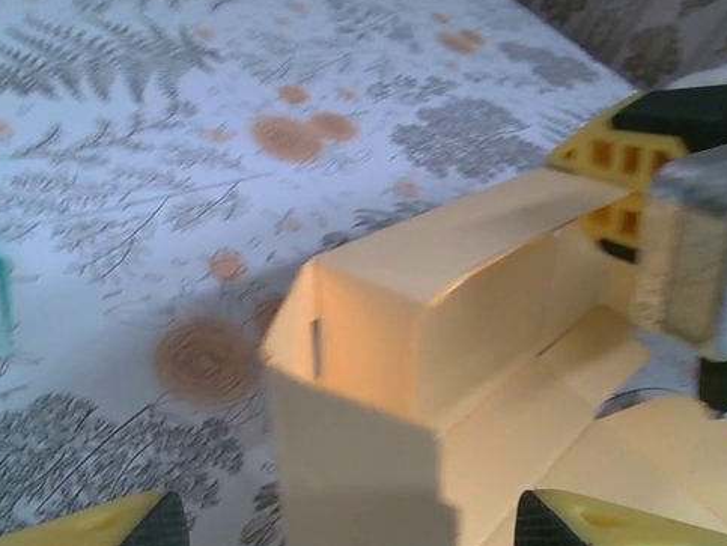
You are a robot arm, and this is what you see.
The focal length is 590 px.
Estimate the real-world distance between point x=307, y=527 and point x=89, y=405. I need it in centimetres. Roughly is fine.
11 centimetres
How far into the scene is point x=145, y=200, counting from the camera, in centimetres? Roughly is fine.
28 centimetres
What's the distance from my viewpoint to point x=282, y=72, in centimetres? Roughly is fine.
41 centimetres
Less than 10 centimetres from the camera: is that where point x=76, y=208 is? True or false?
false
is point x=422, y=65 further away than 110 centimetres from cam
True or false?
false
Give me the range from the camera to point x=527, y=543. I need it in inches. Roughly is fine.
3 inches
